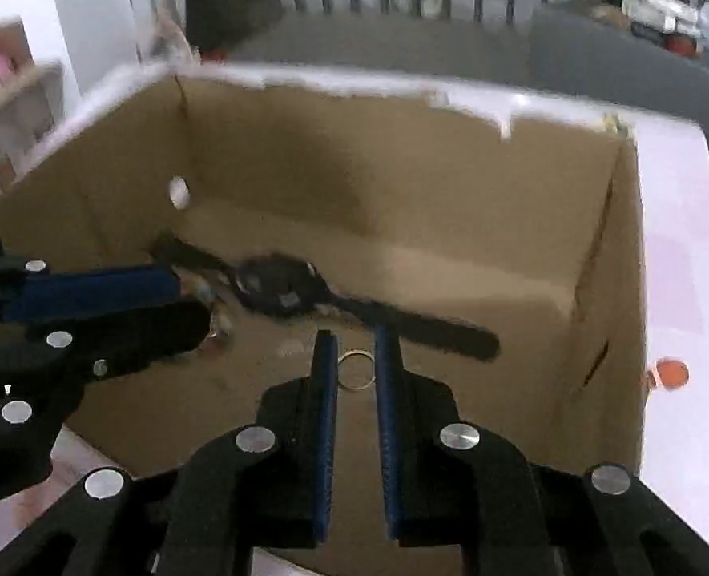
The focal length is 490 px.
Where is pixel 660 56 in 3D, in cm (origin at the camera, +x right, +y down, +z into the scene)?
(63.8, -45.5, 79.3)

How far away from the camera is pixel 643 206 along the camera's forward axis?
34.4 centimetres

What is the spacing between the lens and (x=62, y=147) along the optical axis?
9.34 inches

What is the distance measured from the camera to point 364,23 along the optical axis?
198.8 cm

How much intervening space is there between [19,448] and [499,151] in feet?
0.809

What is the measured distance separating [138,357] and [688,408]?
273 mm

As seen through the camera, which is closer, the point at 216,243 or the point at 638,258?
the point at 638,258

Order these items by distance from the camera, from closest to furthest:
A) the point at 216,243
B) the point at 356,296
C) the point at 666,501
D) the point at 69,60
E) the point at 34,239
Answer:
1. the point at 666,501
2. the point at 34,239
3. the point at 356,296
4. the point at 216,243
5. the point at 69,60

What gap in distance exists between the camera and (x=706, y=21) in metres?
0.761

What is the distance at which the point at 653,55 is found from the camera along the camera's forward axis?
31.64 inches

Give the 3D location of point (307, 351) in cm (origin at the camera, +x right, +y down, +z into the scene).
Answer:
(-2.7, 3.6, 27.8)

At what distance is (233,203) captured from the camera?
367mm

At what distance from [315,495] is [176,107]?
30.5cm

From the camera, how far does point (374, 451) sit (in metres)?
0.236

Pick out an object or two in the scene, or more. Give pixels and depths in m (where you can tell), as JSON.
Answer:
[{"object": "gold ring", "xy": [356, 368]}, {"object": "pink-white table", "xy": [702, 256], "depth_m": 0.303}, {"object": "watch", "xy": [294, 292], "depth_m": 0.291}]

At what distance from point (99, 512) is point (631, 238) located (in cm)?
19.7

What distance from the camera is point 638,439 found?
0.115 m

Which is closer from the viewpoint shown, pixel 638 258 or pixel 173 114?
pixel 638 258
